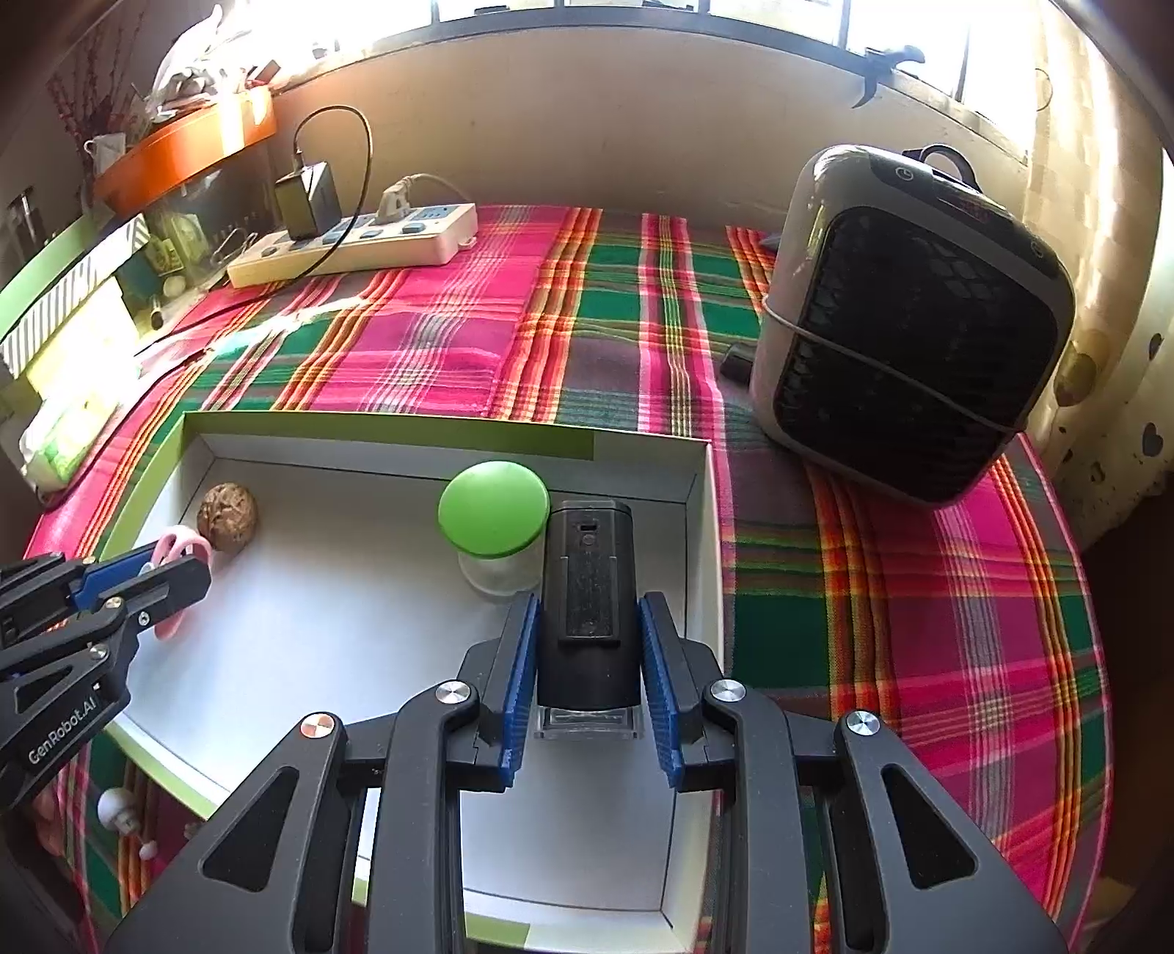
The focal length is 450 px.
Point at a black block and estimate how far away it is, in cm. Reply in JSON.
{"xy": [588, 595], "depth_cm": 11.0}
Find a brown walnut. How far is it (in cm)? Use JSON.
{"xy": [228, 512], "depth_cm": 14.0}
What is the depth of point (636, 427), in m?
0.194
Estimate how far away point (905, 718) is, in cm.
11.6
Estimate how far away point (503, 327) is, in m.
0.238
